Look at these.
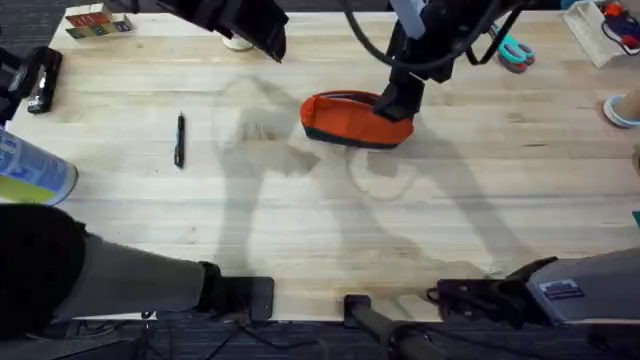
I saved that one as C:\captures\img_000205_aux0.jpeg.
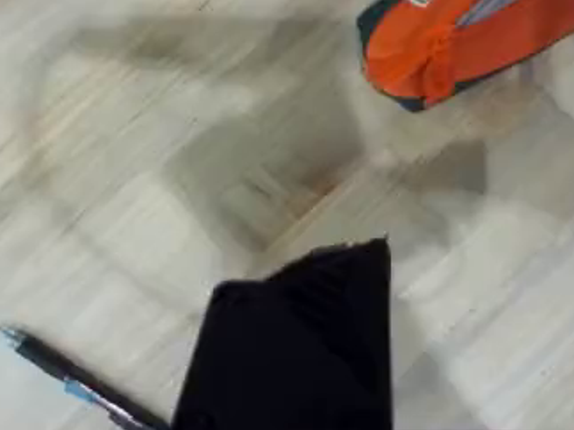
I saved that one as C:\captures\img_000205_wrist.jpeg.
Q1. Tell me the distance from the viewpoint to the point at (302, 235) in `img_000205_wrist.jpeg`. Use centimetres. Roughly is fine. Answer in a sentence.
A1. Seen from the camera, the point at (302, 235) in `img_000205_wrist.jpeg` lies at a depth of 45 cm.

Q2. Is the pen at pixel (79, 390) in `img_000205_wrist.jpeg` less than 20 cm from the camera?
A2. Nope

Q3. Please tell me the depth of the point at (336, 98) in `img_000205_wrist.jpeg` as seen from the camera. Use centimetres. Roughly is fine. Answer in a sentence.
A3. The distance from the camera to the point at (336, 98) in `img_000205_wrist.jpeg` is 44 cm.

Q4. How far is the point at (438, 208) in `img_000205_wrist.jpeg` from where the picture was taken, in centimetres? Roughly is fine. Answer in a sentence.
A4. The depth of the point at (438, 208) in `img_000205_wrist.jpeg` is 46 cm.

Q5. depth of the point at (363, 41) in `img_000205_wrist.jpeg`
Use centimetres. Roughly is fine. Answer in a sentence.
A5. The estimated depth of the point at (363, 41) in `img_000205_wrist.jpeg` from the camera is 43 cm.

